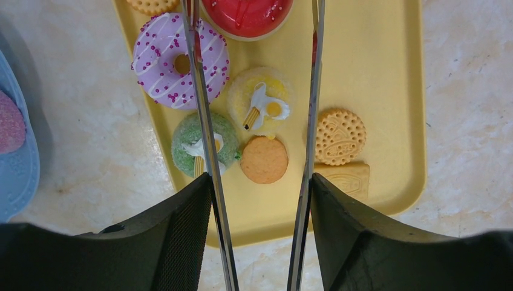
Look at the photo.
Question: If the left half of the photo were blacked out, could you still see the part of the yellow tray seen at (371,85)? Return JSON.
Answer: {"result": "yes"}

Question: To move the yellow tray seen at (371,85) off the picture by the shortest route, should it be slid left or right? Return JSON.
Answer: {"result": "right"}

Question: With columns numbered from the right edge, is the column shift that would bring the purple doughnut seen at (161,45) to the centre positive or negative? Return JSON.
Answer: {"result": "negative"}

